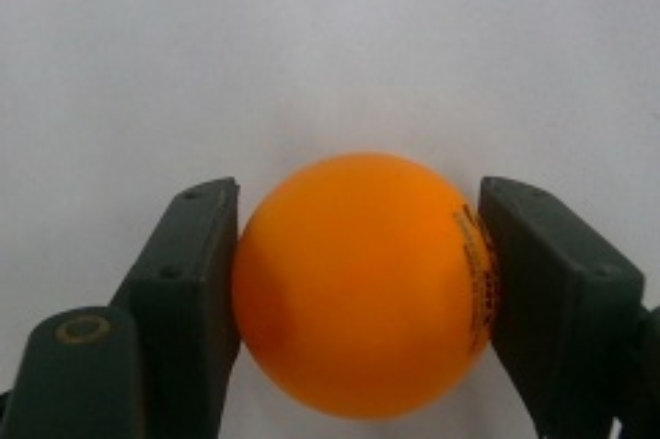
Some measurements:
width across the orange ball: 3.9 centimeters
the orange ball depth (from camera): 8.4 centimeters
